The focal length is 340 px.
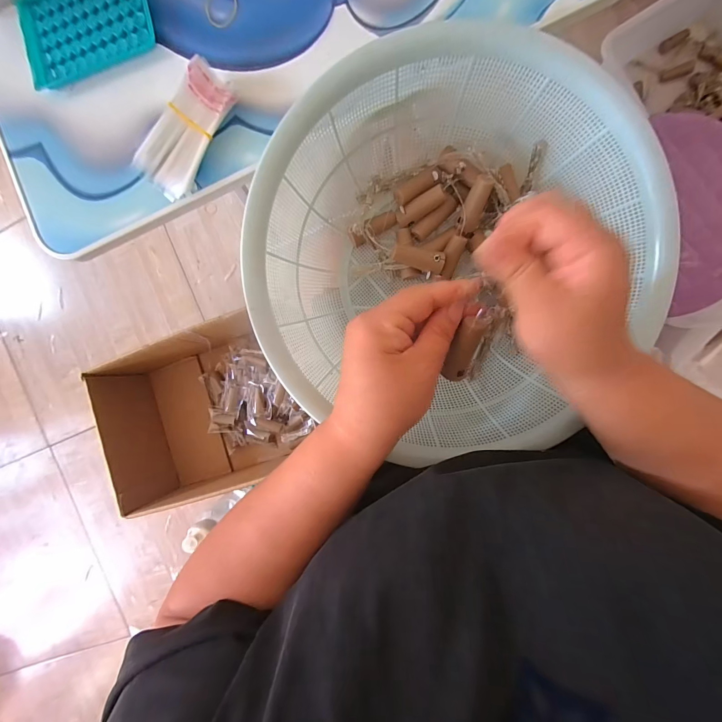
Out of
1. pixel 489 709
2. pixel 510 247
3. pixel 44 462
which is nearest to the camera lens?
pixel 489 709

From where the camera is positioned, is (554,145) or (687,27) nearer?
(554,145)

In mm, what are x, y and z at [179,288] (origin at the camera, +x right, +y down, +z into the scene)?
(-471, -190, 897)

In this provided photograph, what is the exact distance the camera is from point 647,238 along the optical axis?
0.276 metres

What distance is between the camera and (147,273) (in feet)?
2.989

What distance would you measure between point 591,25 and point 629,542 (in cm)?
103.1

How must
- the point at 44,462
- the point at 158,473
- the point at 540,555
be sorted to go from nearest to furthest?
the point at 540,555
the point at 158,473
the point at 44,462

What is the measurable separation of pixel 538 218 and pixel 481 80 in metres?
0.172

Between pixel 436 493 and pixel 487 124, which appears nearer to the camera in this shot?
pixel 436 493

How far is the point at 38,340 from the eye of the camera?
0.975 meters

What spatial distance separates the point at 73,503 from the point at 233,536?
109.6 cm

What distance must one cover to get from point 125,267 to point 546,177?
994 mm

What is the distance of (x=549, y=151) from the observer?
12.21 inches

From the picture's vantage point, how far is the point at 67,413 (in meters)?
1.002

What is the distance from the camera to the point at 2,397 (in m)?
1.026

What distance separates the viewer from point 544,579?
0.168 m

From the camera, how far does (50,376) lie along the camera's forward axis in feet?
3.206

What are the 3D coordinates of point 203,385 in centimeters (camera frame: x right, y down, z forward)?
(-33.7, 5.3, 74.0)

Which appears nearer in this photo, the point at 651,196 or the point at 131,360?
the point at 651,196

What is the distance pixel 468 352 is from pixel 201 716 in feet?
0.818

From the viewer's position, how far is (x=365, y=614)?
0.169m

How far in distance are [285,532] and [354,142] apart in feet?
1.066

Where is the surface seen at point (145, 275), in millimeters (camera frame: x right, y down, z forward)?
(-569, -225, 910)
